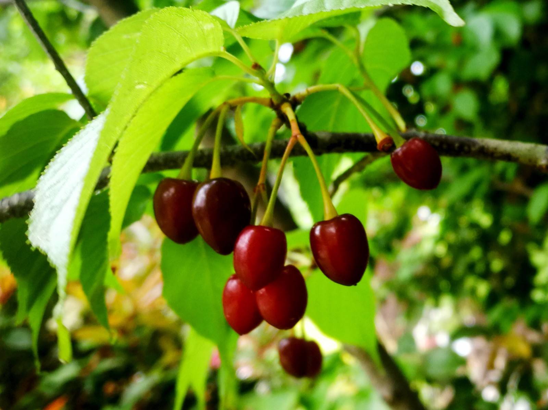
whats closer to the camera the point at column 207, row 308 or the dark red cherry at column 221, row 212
the dark red cherry at column 221, row 212
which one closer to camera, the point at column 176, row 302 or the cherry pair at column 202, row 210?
the cherry pair at column 202, row 210
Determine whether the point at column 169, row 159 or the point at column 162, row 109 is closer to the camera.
the point at column 162, row 109
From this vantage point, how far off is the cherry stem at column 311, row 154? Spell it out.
eleven centimetres
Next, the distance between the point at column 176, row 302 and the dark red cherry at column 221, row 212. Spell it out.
five centimetres
